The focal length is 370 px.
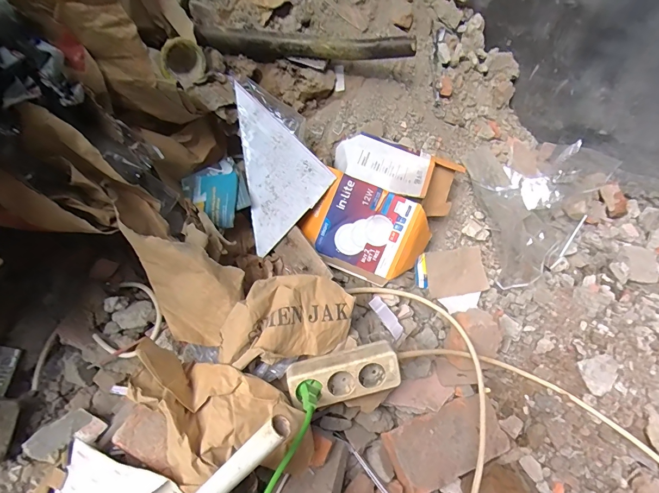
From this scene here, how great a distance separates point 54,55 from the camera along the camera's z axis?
1.419 ft

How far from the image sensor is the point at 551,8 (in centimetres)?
88.5

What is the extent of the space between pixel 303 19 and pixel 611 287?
3.016 ft

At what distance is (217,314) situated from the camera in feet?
1.80

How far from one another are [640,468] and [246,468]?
0.63m

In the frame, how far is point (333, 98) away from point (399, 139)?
0.16 m

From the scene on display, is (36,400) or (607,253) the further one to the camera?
(607,253)

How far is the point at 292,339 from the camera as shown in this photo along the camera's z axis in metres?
0.52

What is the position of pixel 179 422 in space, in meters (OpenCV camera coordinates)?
(-0.185, 0.216, 0.451)

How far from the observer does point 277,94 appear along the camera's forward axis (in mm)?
757

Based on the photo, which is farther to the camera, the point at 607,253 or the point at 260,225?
the point at 607,253

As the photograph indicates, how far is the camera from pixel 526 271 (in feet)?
2.54

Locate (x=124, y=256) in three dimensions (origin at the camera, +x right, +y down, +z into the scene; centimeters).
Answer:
(-37.6, 1.7, 67.3)

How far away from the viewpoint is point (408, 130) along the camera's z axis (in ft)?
2.50

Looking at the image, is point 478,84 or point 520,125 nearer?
point 478,84

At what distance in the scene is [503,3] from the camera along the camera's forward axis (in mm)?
902

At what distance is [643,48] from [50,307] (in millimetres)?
1378

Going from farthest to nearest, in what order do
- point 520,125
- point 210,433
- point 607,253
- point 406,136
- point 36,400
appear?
point 520,125 → point 607,253 → point 406,136 → point 36,400 → point 210,433

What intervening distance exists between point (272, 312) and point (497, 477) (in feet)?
1.39

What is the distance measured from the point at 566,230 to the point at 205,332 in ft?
2.77

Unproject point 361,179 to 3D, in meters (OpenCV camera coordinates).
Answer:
(0.057, -0.121, 0.663)

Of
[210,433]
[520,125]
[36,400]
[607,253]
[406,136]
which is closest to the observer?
[210,433]

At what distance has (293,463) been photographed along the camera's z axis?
1.573 ft
